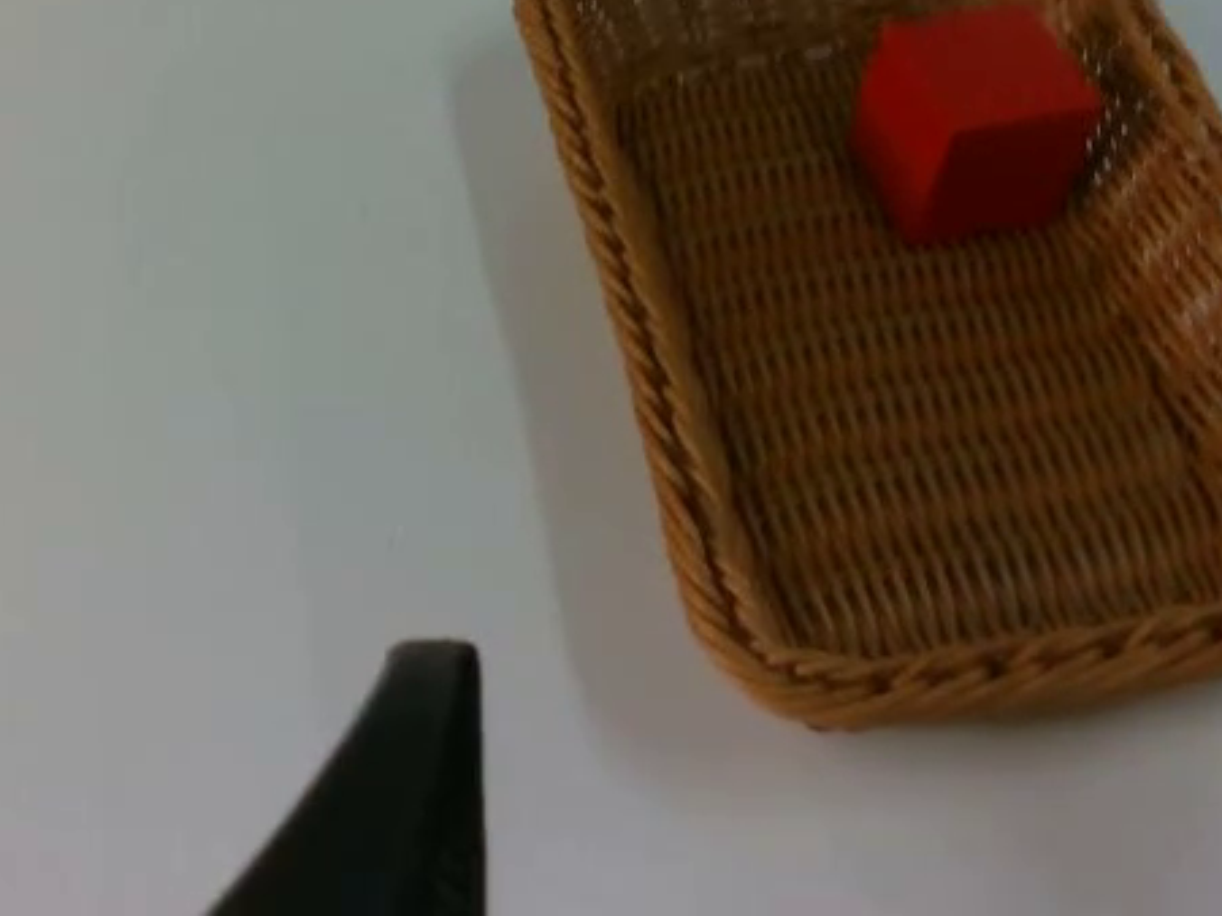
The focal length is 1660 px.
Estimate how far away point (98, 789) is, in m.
0.421
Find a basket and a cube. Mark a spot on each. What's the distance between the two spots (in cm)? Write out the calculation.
Basket: at (597, 239), depth ≈ 44.8 cm
Cube: at (974, 120), depth ≈ 47.0 cm
Offset across the image ≈ 11.2 cm
Depth offset = 47.0 - 44.8 = 2.2 cm
Distance = √(offset across the image² + depth offset²) = √(11.2² + 2.2²) = 11.4 cm
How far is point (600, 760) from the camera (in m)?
0.419
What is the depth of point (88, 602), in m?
0.457
